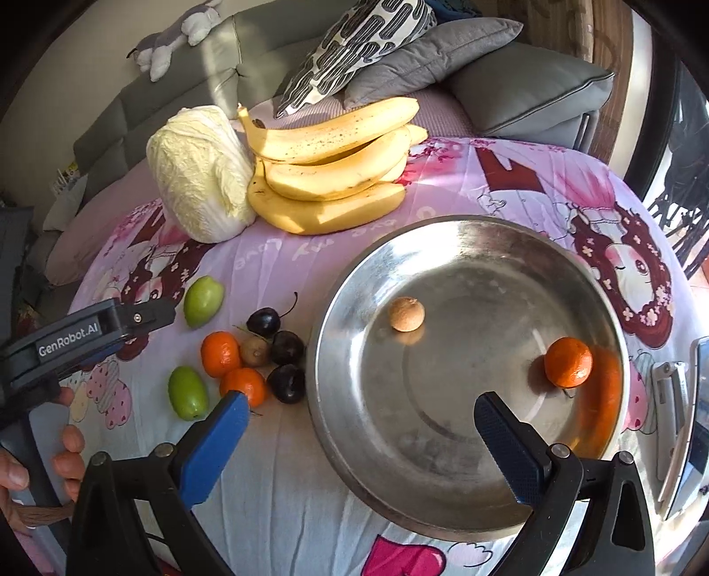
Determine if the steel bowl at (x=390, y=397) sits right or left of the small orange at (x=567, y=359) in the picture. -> left
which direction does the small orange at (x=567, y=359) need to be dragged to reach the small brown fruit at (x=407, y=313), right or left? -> left
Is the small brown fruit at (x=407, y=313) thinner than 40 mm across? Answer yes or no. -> yes
